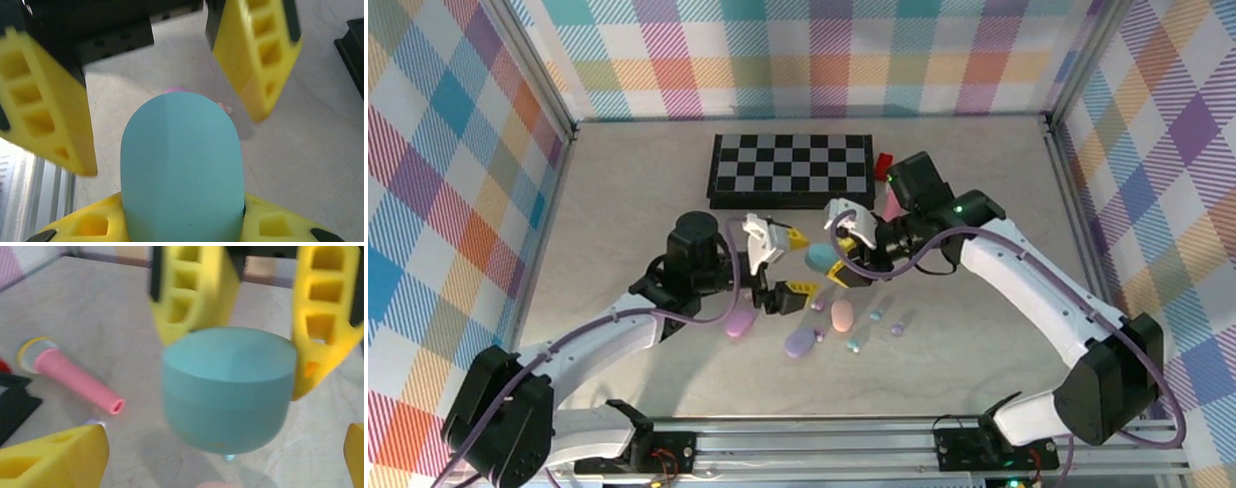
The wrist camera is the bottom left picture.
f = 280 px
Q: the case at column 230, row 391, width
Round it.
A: 0.04 m
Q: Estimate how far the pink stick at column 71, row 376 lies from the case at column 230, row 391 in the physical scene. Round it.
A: 0.35 m
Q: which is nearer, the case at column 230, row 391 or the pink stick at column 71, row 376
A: The case
